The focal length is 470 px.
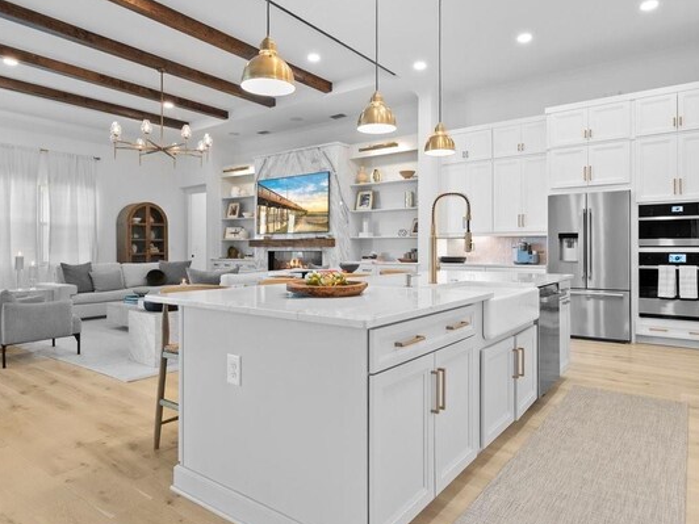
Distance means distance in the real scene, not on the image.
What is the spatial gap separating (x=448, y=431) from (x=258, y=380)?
0.85 m

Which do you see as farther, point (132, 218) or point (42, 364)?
point (132, 218)

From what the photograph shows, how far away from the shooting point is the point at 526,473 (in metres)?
2.35

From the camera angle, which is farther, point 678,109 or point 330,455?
point 678,109

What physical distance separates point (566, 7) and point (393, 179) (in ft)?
11.5

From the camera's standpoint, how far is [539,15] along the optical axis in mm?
4641

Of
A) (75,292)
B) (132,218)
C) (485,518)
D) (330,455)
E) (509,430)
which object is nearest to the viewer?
(330,455)

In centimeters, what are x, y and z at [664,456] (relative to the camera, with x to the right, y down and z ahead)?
(168, 104, 253)

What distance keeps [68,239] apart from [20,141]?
1.85 meters

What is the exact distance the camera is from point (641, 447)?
104 inches

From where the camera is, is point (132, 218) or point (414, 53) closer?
point (414, 53)

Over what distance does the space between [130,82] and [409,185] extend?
4.33 metres

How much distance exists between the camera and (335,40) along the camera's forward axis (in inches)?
204

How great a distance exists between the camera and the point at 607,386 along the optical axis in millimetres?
3743

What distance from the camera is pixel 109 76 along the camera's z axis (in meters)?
6.34

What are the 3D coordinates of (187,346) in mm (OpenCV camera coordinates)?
(-740, 383, 2158)

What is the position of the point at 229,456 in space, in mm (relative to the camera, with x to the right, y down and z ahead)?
(-501, 811, 1980)

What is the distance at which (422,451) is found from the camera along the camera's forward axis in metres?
1.86

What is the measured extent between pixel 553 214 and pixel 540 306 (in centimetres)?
293

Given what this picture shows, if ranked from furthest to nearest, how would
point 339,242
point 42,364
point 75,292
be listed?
point 339,242 > point 75,292 > point 42,364

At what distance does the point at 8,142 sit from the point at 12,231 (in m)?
1.53

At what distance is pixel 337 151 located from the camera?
7.61 metres

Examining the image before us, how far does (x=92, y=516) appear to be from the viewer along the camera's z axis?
1986mm
